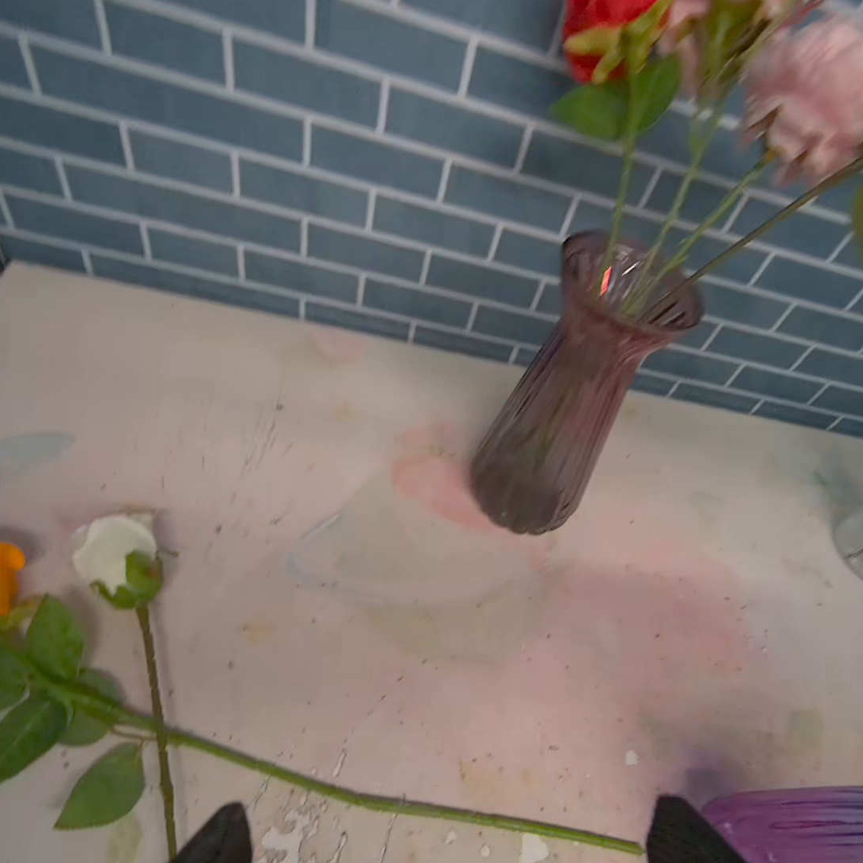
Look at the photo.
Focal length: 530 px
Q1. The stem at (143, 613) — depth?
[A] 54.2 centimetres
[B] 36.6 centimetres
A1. B

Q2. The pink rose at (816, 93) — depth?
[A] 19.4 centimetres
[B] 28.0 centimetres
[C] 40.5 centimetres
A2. B

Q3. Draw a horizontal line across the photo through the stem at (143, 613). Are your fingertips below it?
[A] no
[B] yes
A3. B

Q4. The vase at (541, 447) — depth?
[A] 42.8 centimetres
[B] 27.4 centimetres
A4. A

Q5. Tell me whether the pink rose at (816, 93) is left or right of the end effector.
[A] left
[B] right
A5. B

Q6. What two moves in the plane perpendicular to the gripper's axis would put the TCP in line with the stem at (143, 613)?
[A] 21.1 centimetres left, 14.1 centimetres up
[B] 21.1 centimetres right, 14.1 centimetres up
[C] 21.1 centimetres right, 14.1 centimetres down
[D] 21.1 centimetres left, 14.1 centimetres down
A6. D

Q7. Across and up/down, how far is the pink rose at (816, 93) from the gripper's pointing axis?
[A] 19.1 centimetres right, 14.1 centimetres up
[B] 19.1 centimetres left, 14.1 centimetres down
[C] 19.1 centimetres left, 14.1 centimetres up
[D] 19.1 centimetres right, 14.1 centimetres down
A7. A

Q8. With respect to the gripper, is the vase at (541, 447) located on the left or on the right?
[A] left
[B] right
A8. B

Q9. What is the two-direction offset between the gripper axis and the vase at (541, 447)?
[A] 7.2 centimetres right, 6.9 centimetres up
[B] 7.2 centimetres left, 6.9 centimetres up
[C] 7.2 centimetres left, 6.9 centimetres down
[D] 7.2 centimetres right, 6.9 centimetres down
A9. D

